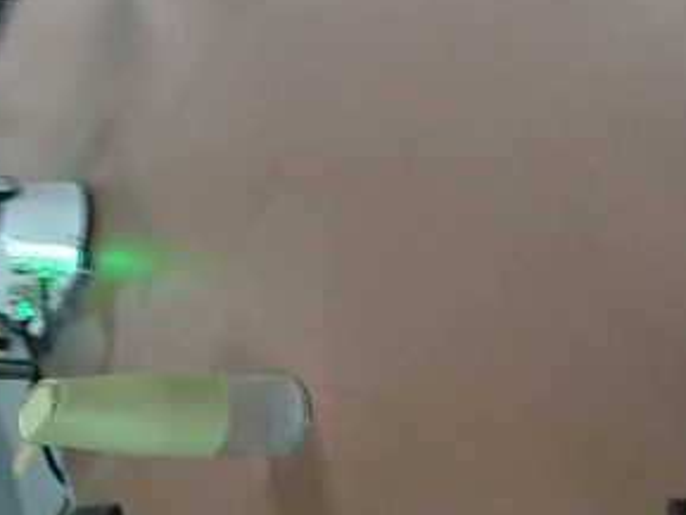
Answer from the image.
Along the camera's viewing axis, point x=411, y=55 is 0.81 m out.
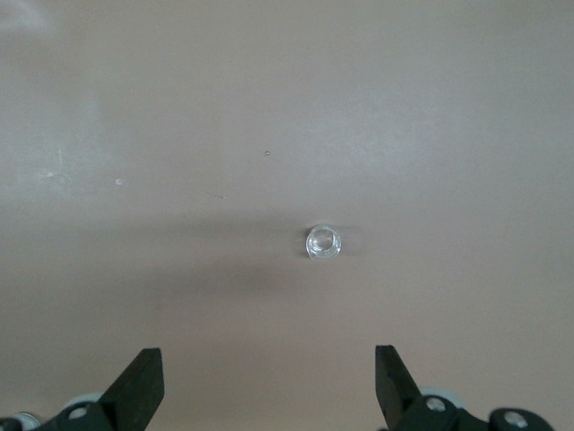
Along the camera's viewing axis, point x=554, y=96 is 0.55 m out.
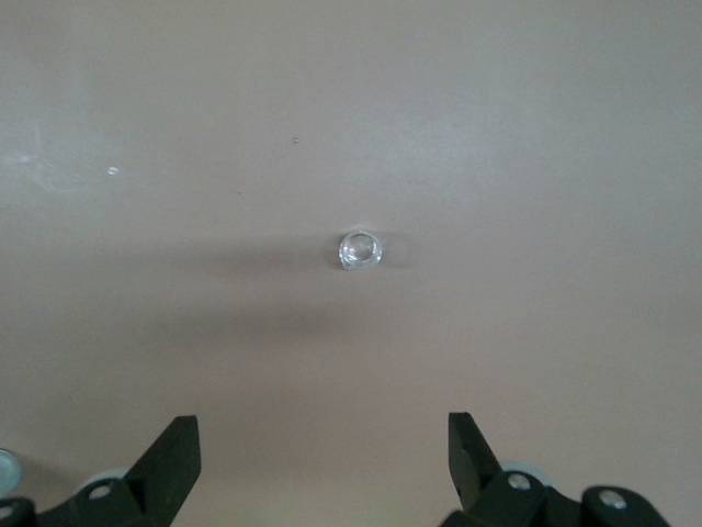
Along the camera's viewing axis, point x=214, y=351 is 0.61 m out.
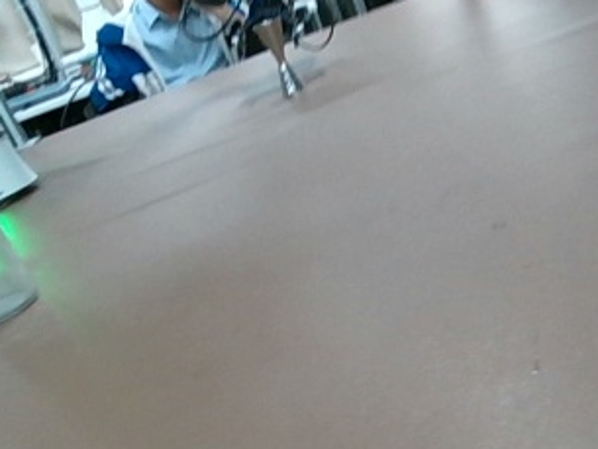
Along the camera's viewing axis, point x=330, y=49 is 1.55 m out.
